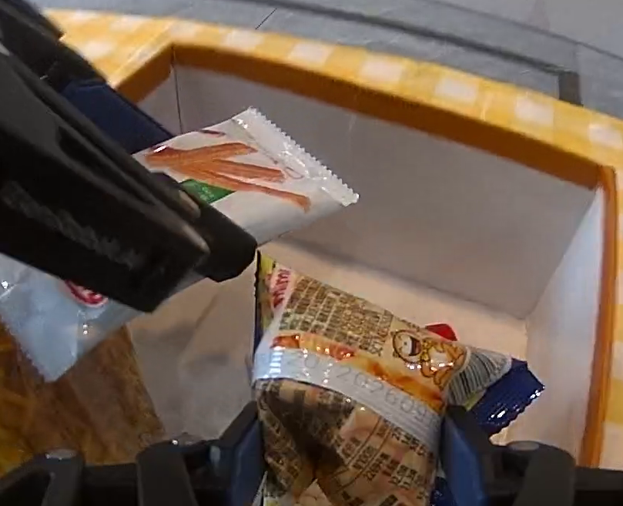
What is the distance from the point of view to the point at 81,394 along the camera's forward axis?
194mm

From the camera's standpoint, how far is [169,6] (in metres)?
1.391

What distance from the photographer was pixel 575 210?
0.772 ft

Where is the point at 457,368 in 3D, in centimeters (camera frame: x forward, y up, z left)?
(13.6, -2.8, -3.6)

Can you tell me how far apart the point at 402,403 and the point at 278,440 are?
1.16 inches

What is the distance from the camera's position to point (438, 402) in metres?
0.129

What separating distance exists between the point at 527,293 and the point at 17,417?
23.9 centimetres

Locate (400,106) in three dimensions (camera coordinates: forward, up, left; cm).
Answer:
(23.5, 6.1, -3.7)

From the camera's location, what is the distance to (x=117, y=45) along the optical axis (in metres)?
0.469

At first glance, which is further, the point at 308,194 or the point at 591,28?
the point at 591,28

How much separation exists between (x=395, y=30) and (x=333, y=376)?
136.1 centimetres

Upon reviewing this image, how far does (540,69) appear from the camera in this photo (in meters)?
1.276

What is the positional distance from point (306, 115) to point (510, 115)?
0.238 meters

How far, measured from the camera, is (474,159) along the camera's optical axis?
0.239m

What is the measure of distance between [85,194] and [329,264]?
0.714 feet

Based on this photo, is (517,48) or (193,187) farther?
(517,48)

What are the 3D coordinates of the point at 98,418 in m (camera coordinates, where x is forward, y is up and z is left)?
(0.201, -0.061, 0.081)

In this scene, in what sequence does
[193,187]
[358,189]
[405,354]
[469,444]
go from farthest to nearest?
[358,189], [193,187], [405,354], [469,444]

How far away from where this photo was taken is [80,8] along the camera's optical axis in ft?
4.596

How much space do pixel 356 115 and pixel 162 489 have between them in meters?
0.197

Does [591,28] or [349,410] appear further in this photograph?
[591,28]

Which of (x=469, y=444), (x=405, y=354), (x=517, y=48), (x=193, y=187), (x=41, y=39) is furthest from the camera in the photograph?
(x=517, y=48)

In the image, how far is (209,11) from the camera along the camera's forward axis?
137.0cm
